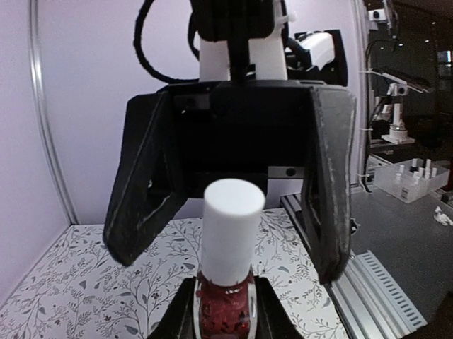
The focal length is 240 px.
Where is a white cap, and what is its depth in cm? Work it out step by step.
Pixel: (235, 201)
Endpoints: (203, 227), (255, 237)
Apparent span = √((255 − 203)² + (237 − 227)²) = 53 px
Real span ≈ 1.5 cm
Distance from the camera = focal length × real span / apparent span = 240 × 1.5 / 53 = 6.8 cm
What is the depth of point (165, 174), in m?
0.121
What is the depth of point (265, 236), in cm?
57.1
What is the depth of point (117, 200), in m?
0.074
